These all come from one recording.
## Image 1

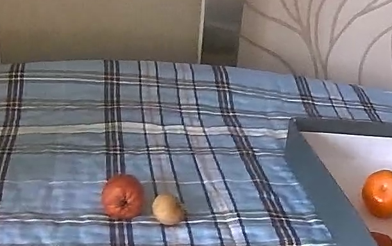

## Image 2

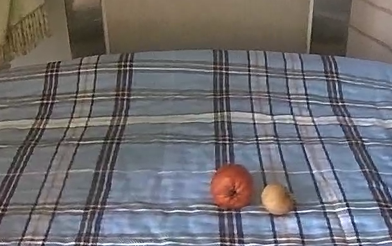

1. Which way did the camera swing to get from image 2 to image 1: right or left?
Right
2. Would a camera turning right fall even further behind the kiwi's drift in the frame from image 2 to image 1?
Yes
